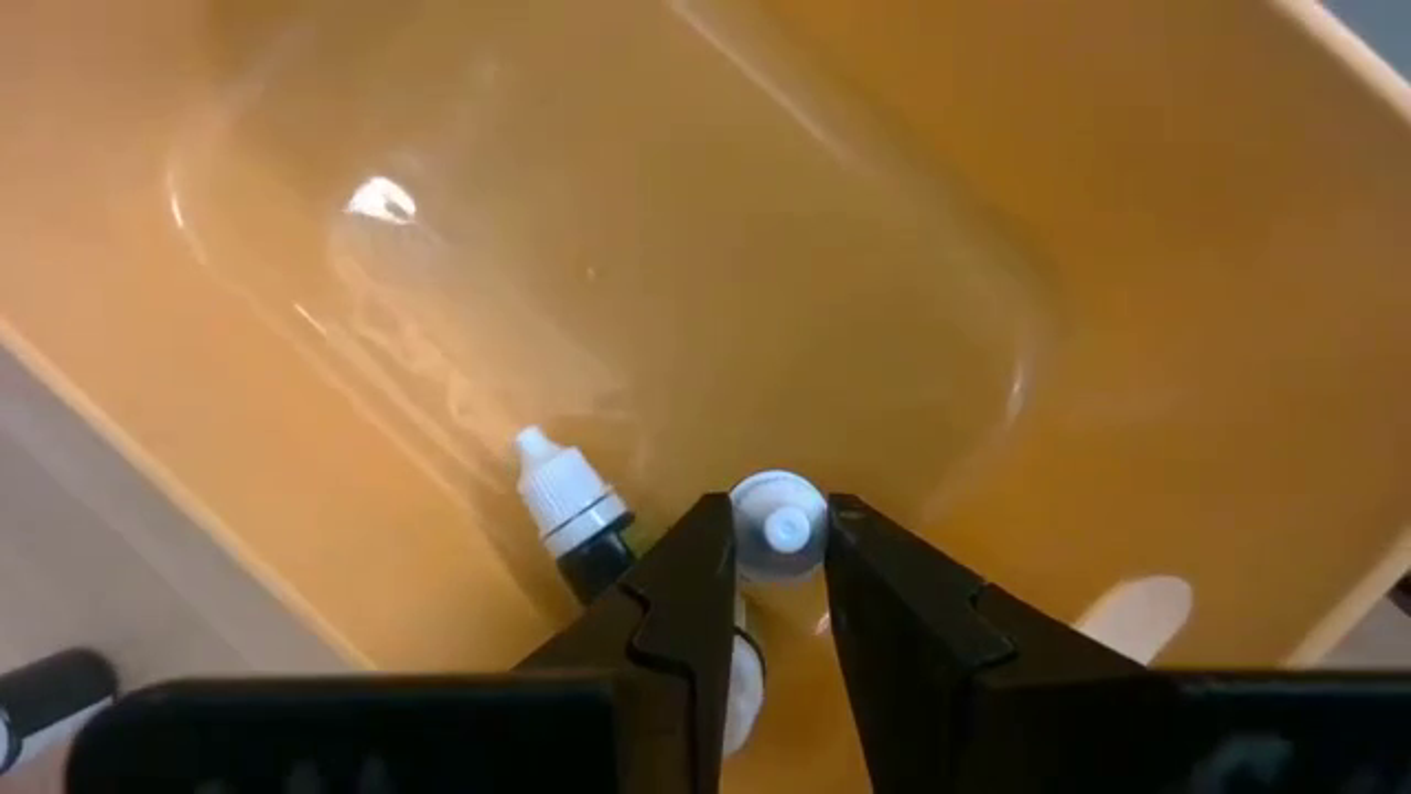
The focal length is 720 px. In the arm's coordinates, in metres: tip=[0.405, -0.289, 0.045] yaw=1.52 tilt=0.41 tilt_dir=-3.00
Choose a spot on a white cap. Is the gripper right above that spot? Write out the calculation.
White cap: at (576, 506)
Where the gripper would land: (785, 520)
Error right in the picture ≈ -0.039 m
Error up in the picture ≈ -0.001 m
Picture right, in the arm's axes = (cos(yaw), sin(yaw)) = (cos(1.52), sin(1.52)) = (0.051, 0.999)
Picture up, in the arm's axes = (-sin(yaw), cos(yaw)) = (-0.999, 0.051)
Move = error right × picture right + error up × picture up = -0.039 × (0.051, 0.999) + (-0.001) × (-0.999, 0.051) = (-0.001, -0.039) m
Goal = tip + move = (0.405, -0.289) + (-0.001, -0.039) = (0.404, -0.328) m
Length of the move = √((-0.001)² + (-0.039)²) = 0.039 m
Lined up (within 0.02 m)? 0.039 ≥ 0.02, so no
